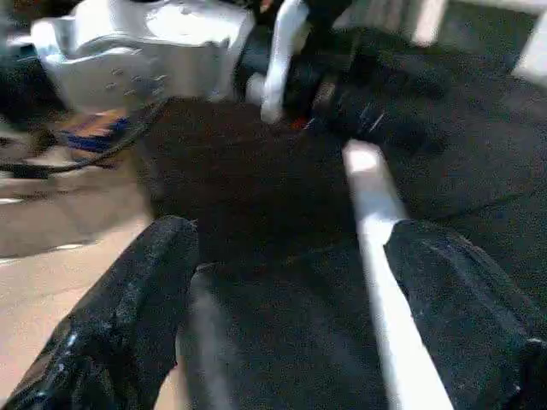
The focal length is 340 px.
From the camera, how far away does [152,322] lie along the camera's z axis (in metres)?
0.074

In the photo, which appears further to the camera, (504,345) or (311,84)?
(311,84)

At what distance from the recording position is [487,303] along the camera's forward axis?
2.71 inches

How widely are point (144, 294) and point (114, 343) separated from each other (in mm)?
12

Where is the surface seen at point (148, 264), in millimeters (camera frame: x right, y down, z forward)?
(-28, 13, 77)

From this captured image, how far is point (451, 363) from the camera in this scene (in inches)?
3.10

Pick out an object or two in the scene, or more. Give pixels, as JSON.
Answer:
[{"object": "leg", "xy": [375, 256]}]

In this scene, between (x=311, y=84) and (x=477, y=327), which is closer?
(x=477, y=327)

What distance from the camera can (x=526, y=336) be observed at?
61 millimetres

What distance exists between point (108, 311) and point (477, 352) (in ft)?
0.250

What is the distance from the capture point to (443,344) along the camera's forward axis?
82mm

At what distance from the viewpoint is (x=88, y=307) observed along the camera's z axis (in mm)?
65

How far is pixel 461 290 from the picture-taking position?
0.248 ft

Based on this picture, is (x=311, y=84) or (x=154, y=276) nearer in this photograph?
(x=154, y=276)

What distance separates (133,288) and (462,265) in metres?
0.074

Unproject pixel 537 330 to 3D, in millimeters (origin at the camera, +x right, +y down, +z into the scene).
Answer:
(48, 23, 60)

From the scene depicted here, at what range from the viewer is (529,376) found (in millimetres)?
60

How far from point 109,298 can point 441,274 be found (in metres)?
0.076
